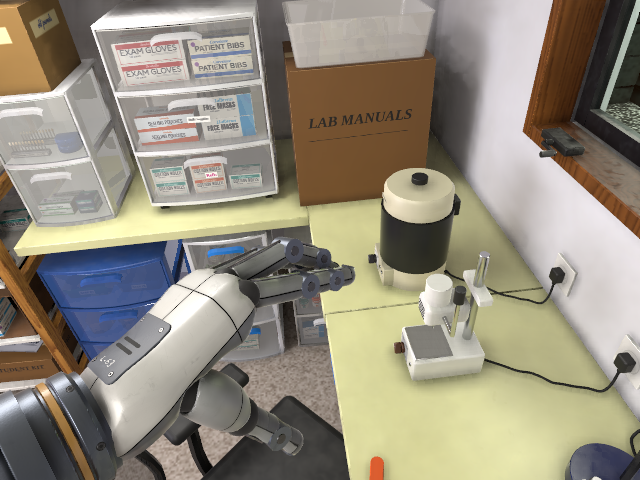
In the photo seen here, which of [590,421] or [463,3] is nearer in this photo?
[590,421]

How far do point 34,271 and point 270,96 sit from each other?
3.970 ft

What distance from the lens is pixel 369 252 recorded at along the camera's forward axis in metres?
1.473

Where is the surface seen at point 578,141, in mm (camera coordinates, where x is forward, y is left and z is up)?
(1158, -660, 252)

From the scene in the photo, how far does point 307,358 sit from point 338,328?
3.024 ft

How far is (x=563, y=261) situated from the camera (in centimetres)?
117.9

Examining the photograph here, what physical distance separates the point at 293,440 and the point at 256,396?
175.6 cm

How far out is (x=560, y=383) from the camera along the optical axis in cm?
105.2

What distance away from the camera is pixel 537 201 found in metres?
1.289

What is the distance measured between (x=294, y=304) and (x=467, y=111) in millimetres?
1048

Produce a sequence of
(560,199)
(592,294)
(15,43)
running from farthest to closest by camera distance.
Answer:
(15,43) → (560,199) → (592,294)

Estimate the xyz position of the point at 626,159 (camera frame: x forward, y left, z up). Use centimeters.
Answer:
(109.3, -73.9, 19.4)

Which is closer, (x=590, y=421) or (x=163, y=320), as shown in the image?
(x=163, y=320)

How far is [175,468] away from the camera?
172.3 centimetres

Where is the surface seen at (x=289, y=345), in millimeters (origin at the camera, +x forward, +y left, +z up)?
(2155, 145, -501)

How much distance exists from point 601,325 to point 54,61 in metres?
1.743

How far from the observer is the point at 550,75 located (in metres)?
1.170

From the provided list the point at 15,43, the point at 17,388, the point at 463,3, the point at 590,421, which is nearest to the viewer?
the point at 590,421

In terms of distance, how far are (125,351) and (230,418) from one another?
6.6cm

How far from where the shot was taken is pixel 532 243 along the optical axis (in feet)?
4.404

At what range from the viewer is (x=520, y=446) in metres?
0.948

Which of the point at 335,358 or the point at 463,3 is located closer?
the point at 335,358

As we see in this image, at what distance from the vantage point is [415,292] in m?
1.318
